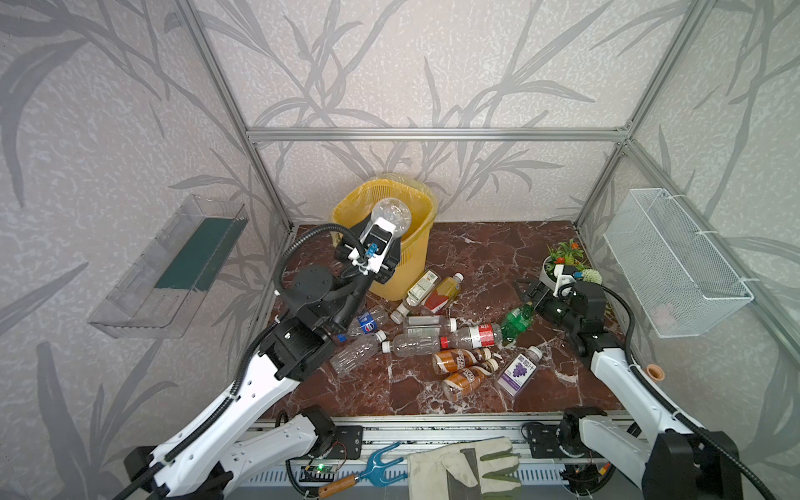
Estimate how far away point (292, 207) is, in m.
1.206
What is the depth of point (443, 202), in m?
1.201
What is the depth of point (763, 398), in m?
0.612
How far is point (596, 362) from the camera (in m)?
0.580
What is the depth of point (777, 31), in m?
0.587
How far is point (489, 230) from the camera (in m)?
1.219
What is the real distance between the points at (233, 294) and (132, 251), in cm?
35.2
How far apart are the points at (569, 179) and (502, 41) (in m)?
0.546
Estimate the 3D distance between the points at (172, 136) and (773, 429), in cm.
139.8
